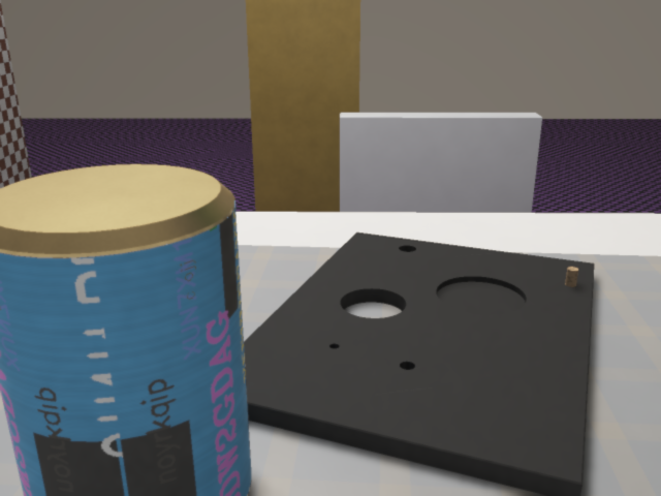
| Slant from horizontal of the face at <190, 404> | 90° |
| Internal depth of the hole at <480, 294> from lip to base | 0.4 centimetres |
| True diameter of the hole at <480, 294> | 4.8 centimetres |
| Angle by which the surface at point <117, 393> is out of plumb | 0° |
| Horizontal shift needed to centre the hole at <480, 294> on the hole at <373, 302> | 6.0 centimetres |
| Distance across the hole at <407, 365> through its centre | 0.7 centimetres |
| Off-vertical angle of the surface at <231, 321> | 0° |
